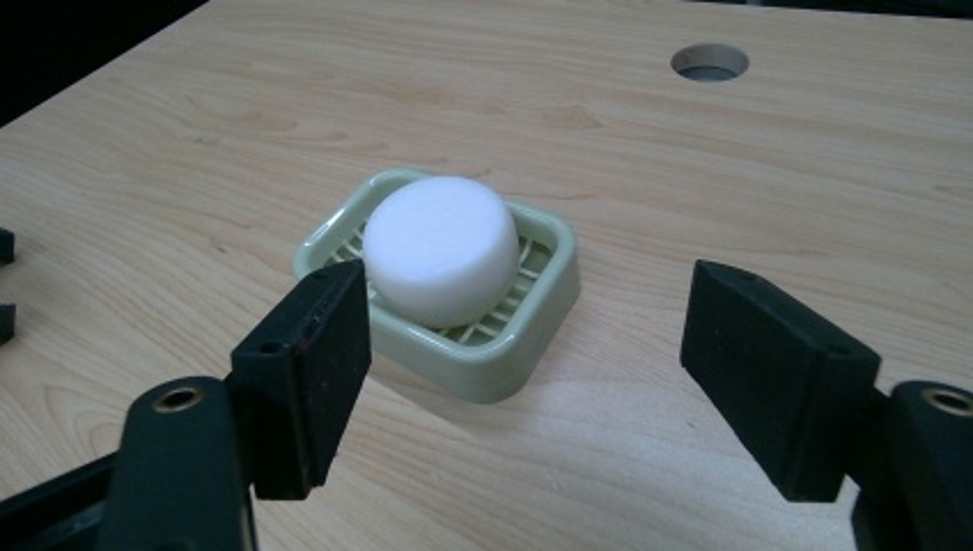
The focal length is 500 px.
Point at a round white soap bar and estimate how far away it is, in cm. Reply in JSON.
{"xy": [441, 251], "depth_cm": 19.7}
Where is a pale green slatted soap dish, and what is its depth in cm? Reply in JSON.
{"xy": [478, 359], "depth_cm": 18.8}
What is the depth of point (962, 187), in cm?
24.2
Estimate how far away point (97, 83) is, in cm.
47.4
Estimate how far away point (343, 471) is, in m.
0.202
